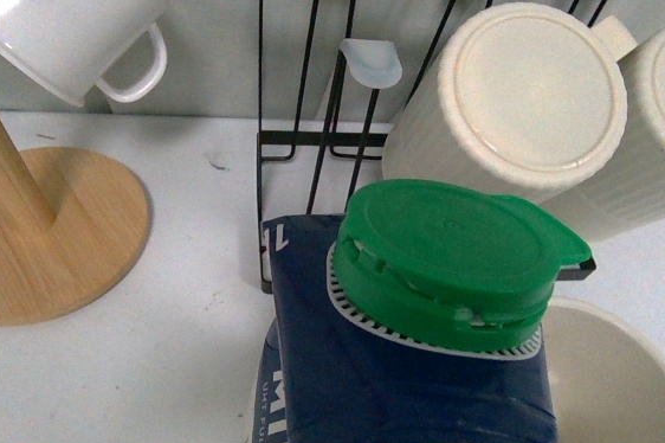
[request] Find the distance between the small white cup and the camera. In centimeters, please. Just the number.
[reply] 18.6
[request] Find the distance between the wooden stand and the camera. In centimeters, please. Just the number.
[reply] 26.7
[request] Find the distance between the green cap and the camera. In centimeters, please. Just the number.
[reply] 7.7
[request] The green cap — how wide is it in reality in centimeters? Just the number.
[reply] 3.5
